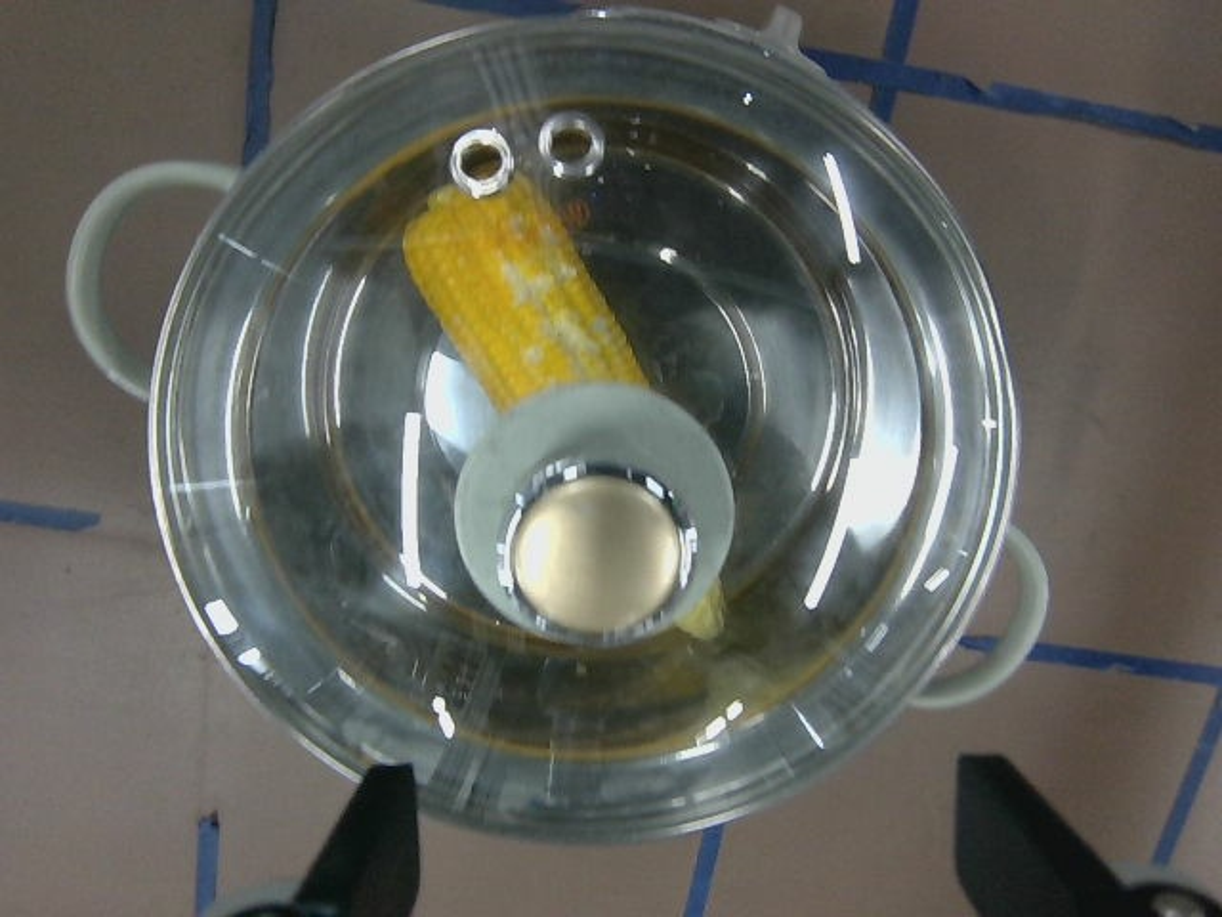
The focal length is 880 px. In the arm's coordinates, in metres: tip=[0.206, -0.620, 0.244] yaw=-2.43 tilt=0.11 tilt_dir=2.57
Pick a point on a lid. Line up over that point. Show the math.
Lid: pixel (621, 230)
Going straight down, the gripper lands at: (627, 486)
Offset right in the picture ≈ -0.002 m
Offset up in the picture ≈ 0.108 m
Picture right, in the arm's axes = (cos(yaw), sin(yaw)) = (cos(-2.43), sin(-2.43)) = (-0.757, -0.653)
Picture up, in the arm's axes = (-sin(yaw), cos(yaw)) = (0.653, -0.757)
Move = offset right · picture right + offset up · picture up = -0.002 · (-0.757, -0.653) + 0.108 · (0.653, -0.757) = (0.072, -0.080) m
New position = tip + move = (0.206, -0.620) + (0.072, -0.080) = (0.278, -0.700) m
Length of the move = √(0.072² + (-0.080)²) = 0.108 m
Already lined up (within 0.02 m)? 0.108 ≥ 0.02, so no
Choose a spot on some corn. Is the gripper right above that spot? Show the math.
Corn: pixel (503, 277)
Going straight down, the gripper lands at: (627, 486)
Offset right in the picture ≈ -0.042 m
Offset up in the picture ≈ 0.090 m
Picture right, in the arm's axes = (cos(yaw), sin(yaw)) = (cos(-2.43), sin(-2.43)) = (-0.757, -0.653)
Picture up, in the arm's axes = (-sin(yaw), cos(yaw)) = (0.653, -0.757)
Move = offset right · picture right + offset up · picture up = -0.042 · (-0.757, -0.653) + 0.090 · (0.653, -0.757) = (0.091, -0.041) m
New position = tip + move = (0.206, -0.620) + (0.091, -0.041) = (0.297, -0.661) m
Length of the move = √(0.091² + (-0.041)²) = 0.100 m
Lined up (within 0.02 m)? 0.100 ≥ 0.02, so no
